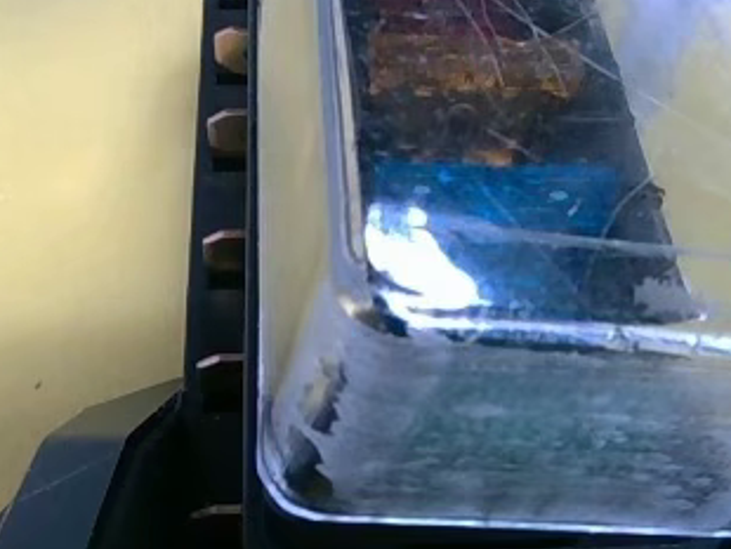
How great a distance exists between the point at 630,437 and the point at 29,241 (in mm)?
83

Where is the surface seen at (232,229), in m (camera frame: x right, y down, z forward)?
(-0.014, -0.004, 0.096)

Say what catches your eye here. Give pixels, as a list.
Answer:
- clear cover [590,126]

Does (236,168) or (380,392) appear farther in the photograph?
(236,168)

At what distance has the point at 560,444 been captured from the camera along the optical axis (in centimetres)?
6.1

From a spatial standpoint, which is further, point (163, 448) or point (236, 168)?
point (236, 168)

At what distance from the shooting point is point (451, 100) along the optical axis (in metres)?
0.074

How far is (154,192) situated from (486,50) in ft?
0.183

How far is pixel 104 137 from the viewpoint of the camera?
0.417 ft

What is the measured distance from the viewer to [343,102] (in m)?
0.070

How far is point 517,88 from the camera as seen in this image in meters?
0.076

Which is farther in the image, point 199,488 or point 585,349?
point 199,488

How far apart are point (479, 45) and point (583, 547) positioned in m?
0.042

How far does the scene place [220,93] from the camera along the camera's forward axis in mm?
105

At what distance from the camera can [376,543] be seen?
0.223 ft

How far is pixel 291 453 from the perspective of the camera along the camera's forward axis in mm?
62

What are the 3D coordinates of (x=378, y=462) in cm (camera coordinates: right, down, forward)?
(0.1, 1.3, 6.1)

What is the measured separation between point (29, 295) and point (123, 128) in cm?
2.9
